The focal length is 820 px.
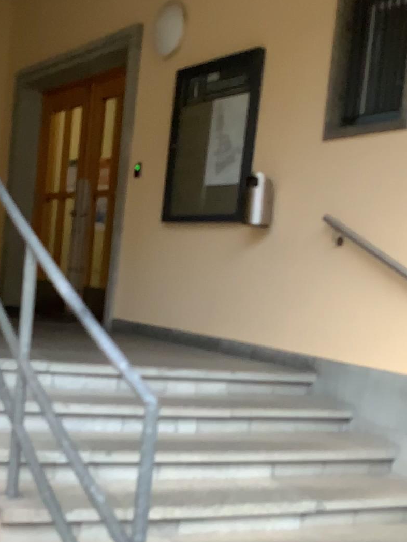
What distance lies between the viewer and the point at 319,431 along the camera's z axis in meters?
4.28

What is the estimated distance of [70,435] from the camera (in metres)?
3.50

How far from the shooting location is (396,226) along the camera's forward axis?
4338mm

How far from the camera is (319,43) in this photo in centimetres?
496

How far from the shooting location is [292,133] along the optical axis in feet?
16.5

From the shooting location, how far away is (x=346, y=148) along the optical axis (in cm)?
470

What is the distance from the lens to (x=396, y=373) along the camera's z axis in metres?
4.24

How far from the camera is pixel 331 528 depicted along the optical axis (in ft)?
11.4

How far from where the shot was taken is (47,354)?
188 inches

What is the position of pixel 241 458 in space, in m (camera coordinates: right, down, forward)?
(0.18, 0.87, 3.74)

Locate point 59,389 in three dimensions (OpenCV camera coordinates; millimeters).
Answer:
(-695, 570, 3911)
